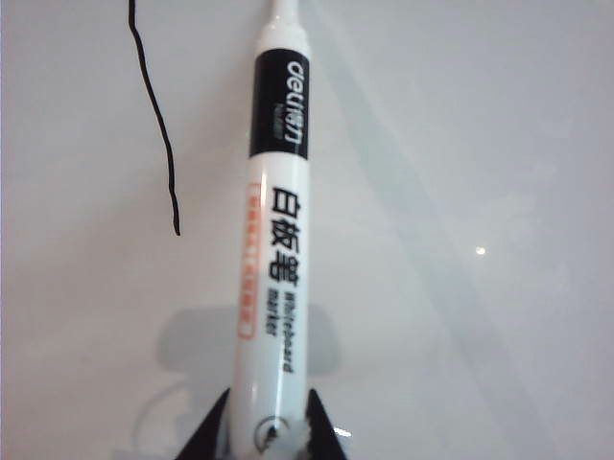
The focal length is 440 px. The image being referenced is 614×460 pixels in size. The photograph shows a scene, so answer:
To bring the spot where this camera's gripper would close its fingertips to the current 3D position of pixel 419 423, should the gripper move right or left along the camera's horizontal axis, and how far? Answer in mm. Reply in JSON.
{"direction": "right", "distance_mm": 55}

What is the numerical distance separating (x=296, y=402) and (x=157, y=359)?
0.164 metres

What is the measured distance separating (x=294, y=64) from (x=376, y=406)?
14.9 centimetres

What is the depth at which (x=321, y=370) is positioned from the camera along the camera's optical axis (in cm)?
19.1

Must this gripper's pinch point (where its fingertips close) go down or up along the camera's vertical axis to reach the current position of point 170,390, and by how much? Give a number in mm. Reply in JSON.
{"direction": "down", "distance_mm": 50}

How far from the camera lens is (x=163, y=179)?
17.2 cm

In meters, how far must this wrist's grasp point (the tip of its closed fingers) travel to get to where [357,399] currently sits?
0.108

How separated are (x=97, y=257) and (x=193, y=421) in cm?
10.5

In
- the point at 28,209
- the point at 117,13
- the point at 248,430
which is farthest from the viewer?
the point at 28,209

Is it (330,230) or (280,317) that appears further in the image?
(330,230)

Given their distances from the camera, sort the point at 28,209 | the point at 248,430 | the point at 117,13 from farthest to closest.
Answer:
the point at 28,209
the point at 117,13
the point at 248,430

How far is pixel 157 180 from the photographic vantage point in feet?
0.567

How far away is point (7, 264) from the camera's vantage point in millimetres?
223

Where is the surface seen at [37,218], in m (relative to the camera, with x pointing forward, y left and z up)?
(0.205, 0.128, 0.005)

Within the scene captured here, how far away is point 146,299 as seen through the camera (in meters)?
0.208

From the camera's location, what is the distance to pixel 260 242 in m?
0.092

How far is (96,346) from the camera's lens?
234mm

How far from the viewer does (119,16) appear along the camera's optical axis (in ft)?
0.477

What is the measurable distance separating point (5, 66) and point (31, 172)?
0.045 meters

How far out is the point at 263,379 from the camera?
84 mm

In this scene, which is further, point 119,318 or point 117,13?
point 119,318

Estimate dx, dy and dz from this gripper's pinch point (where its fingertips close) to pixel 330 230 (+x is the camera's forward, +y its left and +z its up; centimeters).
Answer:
(6.7, -1.6, 3.6)

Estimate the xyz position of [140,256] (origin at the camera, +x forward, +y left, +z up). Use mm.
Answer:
(196, 77, -12)

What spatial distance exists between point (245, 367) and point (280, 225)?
30mm

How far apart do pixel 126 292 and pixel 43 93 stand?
94mm

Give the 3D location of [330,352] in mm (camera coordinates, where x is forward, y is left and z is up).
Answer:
(185, -8, -52)

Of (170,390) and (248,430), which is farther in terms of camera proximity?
(170,390)
